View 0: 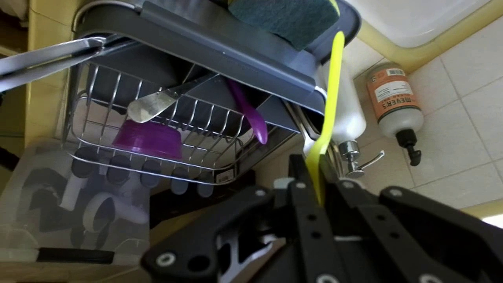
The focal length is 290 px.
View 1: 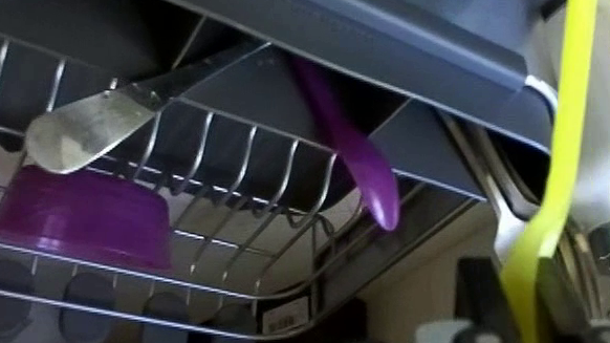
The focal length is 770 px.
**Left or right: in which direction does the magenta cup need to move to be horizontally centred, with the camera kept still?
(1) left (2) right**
2

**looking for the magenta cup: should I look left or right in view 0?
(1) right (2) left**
2

